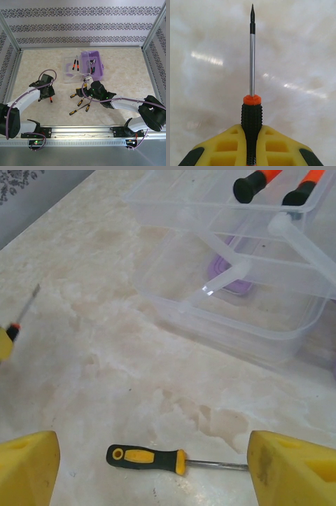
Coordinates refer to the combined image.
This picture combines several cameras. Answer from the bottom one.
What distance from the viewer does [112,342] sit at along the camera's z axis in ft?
0.95

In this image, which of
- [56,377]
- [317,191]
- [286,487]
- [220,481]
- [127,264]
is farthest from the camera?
[127,264]

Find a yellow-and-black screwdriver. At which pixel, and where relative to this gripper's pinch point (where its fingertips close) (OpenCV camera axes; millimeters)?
(145, 458), offset (-12, 51, 105)

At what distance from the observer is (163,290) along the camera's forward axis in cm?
31.6

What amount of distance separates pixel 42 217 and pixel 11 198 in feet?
0.30

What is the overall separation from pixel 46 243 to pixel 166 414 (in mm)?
388

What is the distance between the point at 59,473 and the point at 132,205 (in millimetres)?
217

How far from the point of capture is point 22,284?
1.344 feet

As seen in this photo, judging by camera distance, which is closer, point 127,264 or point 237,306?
point 237,306

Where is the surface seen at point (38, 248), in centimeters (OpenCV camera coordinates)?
(-22.3, -15.4, 46.1)

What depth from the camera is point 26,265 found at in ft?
1.44

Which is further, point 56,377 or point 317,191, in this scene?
point 56,377

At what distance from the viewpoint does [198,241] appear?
0.35 metres

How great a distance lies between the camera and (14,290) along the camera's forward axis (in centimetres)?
40.6

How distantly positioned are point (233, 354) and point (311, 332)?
0.220 feet

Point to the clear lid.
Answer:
[236,282]

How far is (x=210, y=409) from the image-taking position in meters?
0.22

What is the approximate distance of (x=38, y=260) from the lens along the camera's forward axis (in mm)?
436

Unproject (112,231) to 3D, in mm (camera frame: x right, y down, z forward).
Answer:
(-85, -164, 422)
